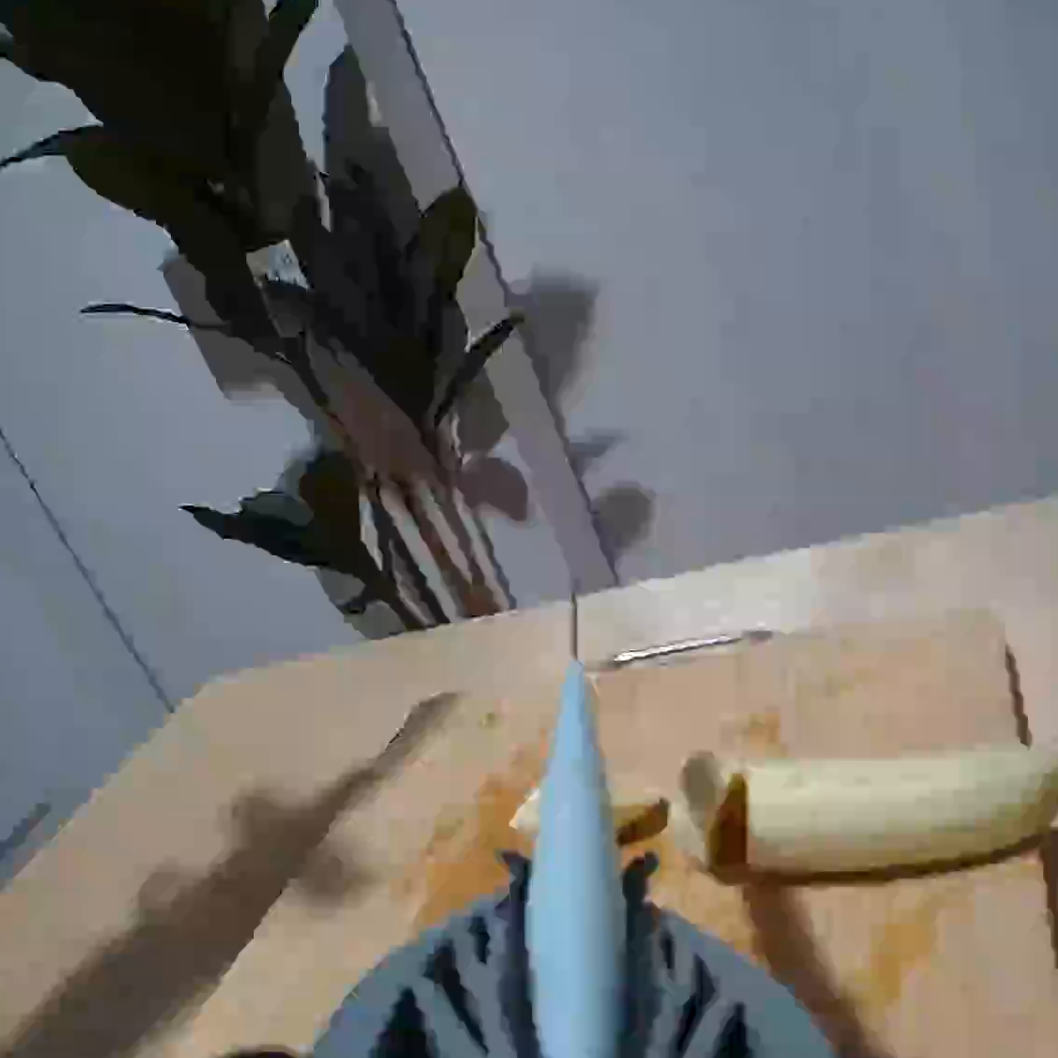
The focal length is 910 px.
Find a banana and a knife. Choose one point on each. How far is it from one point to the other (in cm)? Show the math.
Banana: at (879, 809), depth ≈ 23.5 cm
Knife: at (575, 864), depth ≈ 10.8 cm
Gap in the image plane ≈ 8.1 cm
Depth gap = 23.5 - 10.8 = 12.7 cm
Total distance = √(gap in the image plane² + depth gap²) = √(8.1² + 12.7²) = 15.1 cm
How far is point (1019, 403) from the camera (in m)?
1.431
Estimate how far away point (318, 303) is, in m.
1.284
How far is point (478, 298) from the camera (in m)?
1.514
